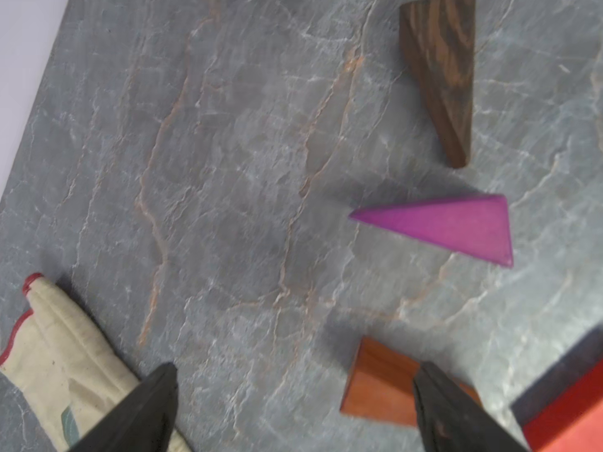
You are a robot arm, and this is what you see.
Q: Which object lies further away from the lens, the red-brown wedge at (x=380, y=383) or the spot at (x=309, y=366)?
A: the spot at (x=309, y=366)
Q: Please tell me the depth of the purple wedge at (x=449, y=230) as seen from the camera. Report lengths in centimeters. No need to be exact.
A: 11 cm
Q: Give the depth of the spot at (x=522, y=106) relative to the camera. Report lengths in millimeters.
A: 124 mm
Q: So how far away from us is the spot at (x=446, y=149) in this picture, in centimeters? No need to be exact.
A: 13 cm
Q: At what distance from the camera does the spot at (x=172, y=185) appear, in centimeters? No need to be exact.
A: 19 cm
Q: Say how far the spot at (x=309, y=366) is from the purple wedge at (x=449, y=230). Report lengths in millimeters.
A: 113 mm
